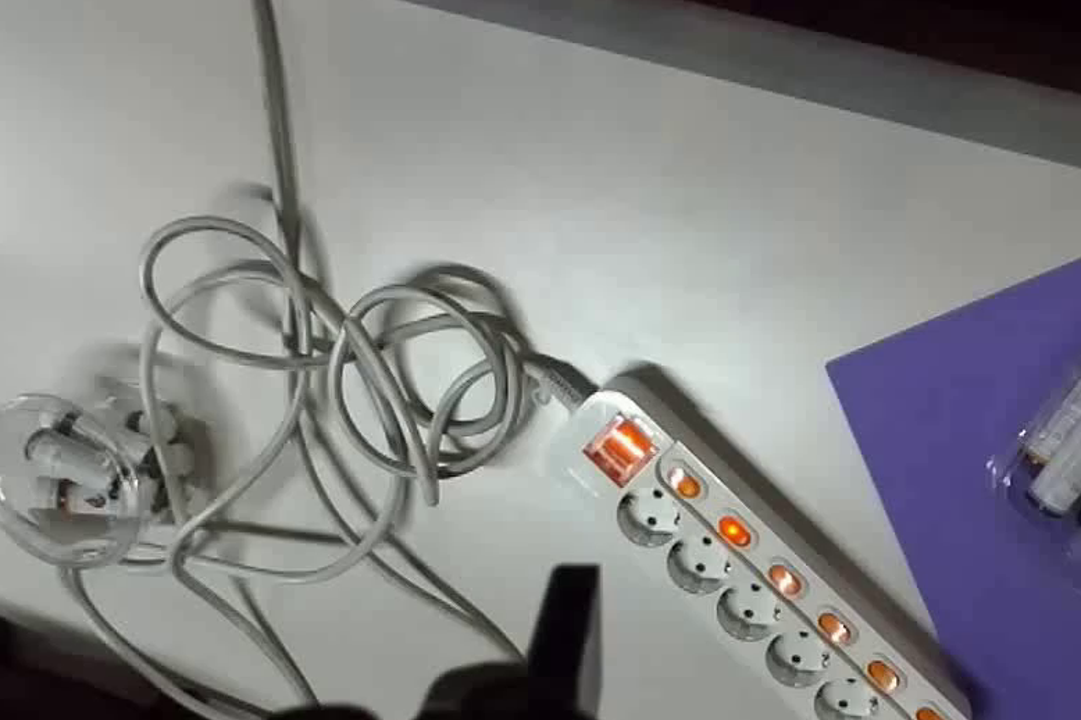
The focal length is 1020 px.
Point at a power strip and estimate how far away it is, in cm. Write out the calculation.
Pixel: (859, 680)
Edge pixels: (718, 637), (806, 543)
Apparent size = √((806 − 718)² + (637 − 543)²) = 129 px
Actual size ≈ 8.2 cm
Distance = focal length × actual size / apparent size = 1020 × 8.2 / 129 = 64.8 cm
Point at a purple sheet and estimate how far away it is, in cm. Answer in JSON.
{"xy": [939, 388], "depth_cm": 59.0}
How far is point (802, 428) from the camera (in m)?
0.615
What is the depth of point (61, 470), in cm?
66.3
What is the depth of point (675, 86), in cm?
56.5
